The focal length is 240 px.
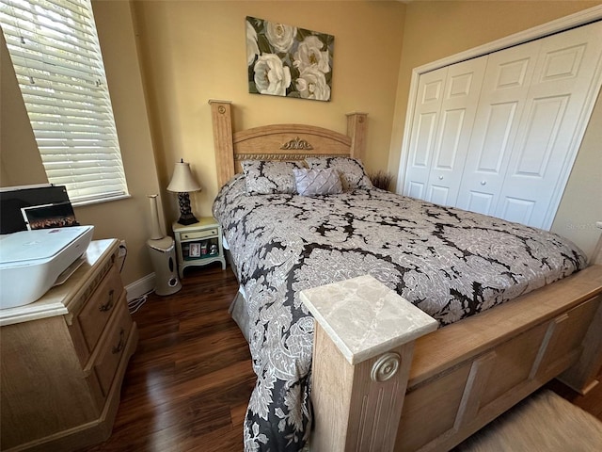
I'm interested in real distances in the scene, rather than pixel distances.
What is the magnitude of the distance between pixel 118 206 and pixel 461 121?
323 centimetres

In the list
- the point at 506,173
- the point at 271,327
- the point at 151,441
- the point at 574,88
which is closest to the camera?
the point at 271,327

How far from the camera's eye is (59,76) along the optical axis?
145 cm

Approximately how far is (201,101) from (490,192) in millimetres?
2880

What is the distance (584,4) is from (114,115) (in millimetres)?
3322

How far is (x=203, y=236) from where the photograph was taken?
224 cm

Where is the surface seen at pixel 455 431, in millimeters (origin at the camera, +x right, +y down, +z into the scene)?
(562, 747, 888)

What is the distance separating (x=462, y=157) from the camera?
256cm

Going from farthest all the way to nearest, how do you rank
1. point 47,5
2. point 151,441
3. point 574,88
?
point 574,88 > point 47,5 > point 151,441

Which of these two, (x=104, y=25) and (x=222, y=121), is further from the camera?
(x=222, y=121)

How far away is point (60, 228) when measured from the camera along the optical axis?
1.05 metres

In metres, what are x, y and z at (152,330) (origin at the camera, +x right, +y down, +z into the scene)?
(-0.99, 0.70, 1.63)

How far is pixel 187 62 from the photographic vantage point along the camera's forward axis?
84.1 inches

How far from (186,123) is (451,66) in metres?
2.72

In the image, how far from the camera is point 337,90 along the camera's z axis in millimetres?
2787

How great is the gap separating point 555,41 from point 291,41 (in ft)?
7.04

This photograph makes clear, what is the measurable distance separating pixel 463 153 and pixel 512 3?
1197 mm

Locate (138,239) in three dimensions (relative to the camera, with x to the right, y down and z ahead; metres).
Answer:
(-1.31, 0.11, 1.97)

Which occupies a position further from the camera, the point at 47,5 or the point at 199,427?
the point at 47,5

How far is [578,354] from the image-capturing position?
1245mm

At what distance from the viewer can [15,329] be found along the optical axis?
79 cm

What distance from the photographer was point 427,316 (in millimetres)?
538
